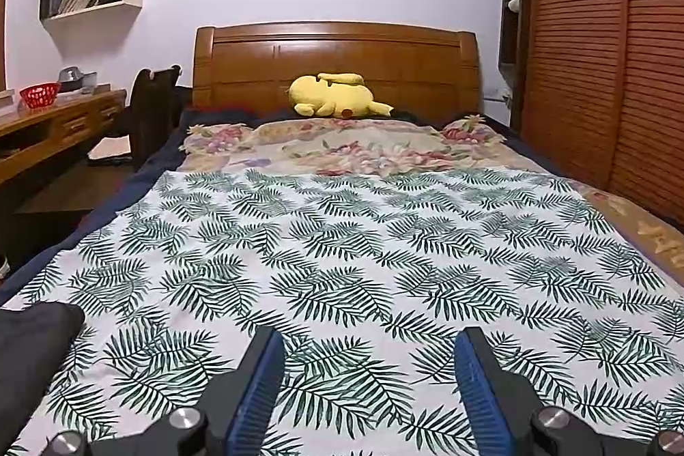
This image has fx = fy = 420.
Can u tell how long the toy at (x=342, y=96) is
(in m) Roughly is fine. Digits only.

0.4

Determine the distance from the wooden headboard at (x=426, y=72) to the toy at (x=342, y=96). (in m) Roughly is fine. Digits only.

0.5

